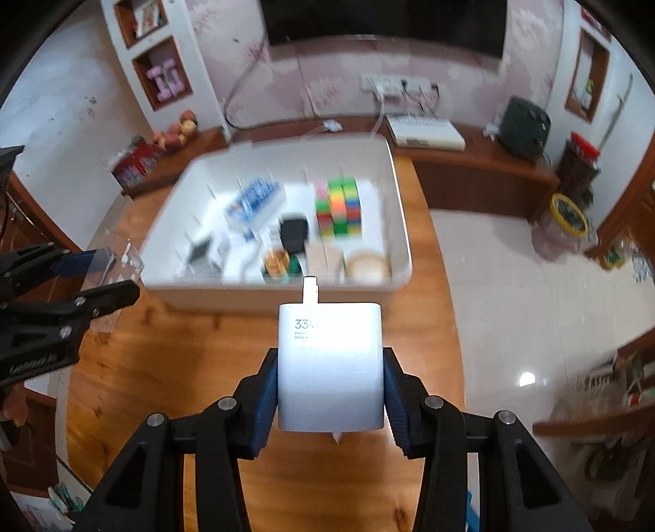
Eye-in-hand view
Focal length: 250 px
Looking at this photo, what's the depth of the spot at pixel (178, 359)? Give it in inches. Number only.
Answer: 10.5
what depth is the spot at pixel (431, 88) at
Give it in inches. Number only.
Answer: 33.7
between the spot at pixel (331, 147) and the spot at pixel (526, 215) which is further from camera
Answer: spot at pixel (526, 215)
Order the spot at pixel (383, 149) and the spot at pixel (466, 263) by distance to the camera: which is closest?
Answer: spot at pixel (383, 149)
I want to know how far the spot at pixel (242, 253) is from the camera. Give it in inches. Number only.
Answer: 12.0
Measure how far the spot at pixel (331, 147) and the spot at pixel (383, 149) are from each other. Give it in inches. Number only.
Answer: 2.9
